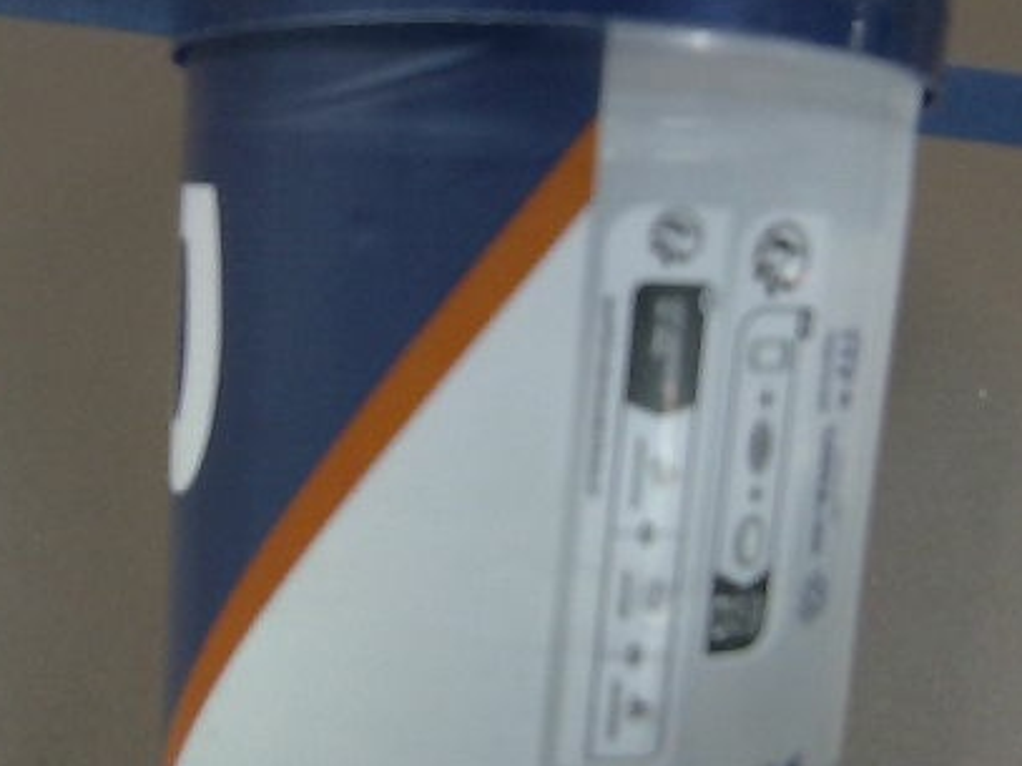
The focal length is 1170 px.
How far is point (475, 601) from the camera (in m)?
0.09
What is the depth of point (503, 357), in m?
0.09
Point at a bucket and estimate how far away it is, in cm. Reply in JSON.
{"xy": [561, 340], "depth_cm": 9.0}
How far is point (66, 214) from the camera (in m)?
0.16
